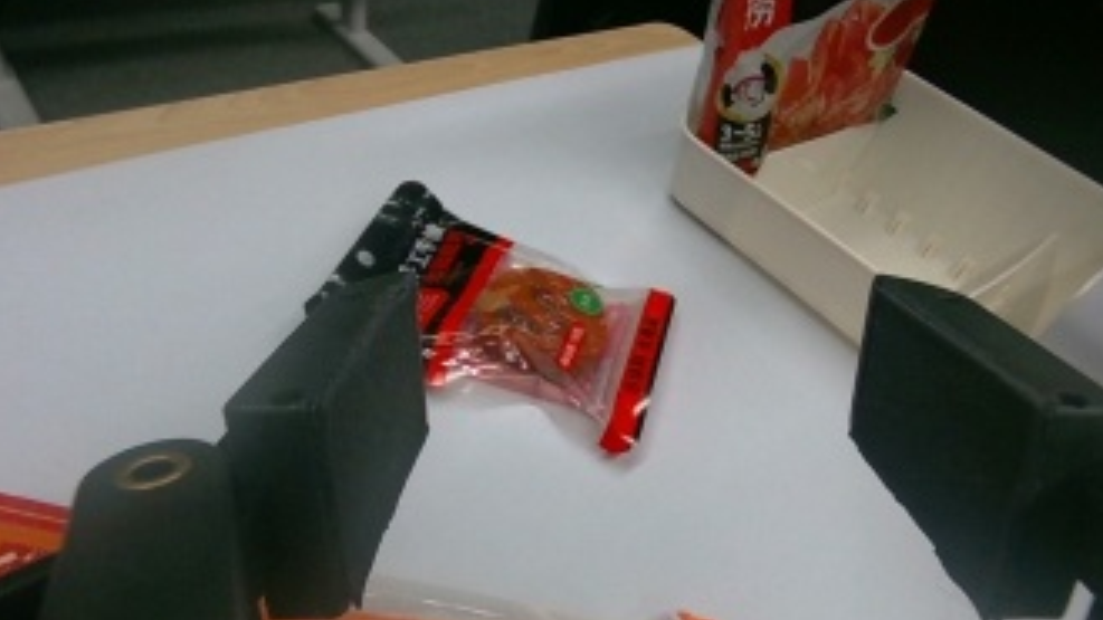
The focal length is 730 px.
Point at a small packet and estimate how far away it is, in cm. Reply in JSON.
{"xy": [534, 330], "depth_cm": 32.5}
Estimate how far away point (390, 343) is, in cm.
9.4
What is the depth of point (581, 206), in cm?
43.5
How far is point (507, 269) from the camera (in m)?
0.36
